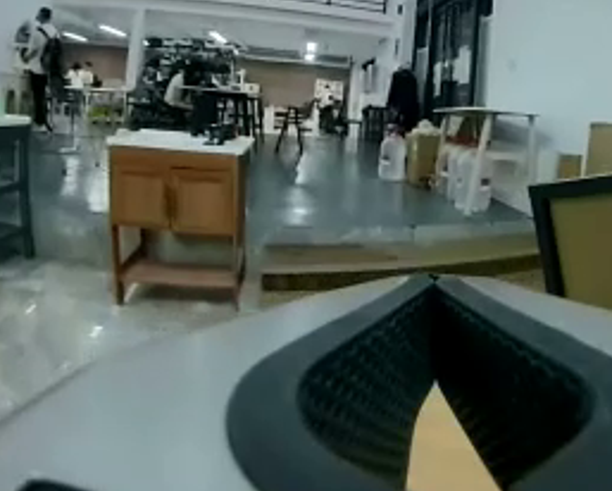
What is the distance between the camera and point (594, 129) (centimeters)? 171.8 centimeters
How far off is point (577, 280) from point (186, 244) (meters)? 2.060 meters
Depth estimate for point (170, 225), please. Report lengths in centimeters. 170.9 centimeters
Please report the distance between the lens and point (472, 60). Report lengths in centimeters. 368.8 centimeters
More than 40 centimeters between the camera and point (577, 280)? No
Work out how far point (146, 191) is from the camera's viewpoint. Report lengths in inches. 65.2 inches
